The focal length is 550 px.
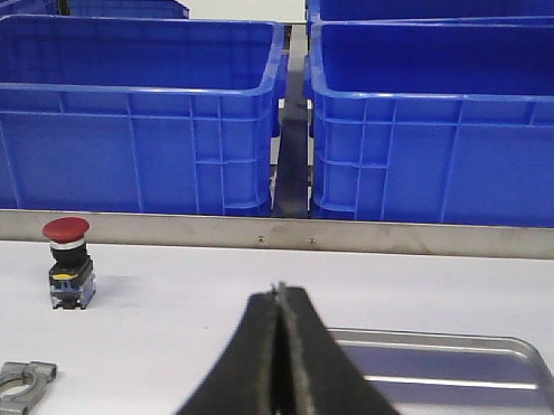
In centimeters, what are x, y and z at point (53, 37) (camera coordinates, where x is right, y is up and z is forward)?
(-33.7, 25.6, 81.9)

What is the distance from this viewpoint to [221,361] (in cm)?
8.6

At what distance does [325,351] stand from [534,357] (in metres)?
0.405

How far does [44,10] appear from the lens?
1.024 metres

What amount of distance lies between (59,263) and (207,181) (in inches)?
6.87

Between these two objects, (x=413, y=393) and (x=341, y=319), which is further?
(x=341, y=319)

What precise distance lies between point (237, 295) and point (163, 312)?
0.231ft

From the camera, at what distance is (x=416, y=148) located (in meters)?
0.558

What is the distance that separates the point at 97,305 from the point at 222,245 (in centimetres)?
16.0

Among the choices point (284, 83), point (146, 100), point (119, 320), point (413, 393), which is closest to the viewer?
point (413, 393)

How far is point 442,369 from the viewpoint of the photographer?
0.429 meters

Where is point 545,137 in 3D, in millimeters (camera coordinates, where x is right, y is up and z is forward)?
(262, 69, 543)

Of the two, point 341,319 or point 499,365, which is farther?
point 341,319

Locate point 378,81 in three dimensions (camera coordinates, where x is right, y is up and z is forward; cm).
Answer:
(15.4, 19.1, 82.7)

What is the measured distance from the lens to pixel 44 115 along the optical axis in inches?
22.05

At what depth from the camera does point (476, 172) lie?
0.569 metres

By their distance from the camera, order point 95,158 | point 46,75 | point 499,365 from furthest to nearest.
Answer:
1. point 46,75
2. point 95,158
3. point 499,365

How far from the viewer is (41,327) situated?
0.474 m

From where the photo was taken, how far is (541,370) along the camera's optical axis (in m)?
0.422

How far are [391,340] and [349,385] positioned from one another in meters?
0.394

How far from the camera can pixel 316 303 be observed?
51.4cm

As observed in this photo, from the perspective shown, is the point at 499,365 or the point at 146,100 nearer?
the point at 499,365

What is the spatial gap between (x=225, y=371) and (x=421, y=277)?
502 mm
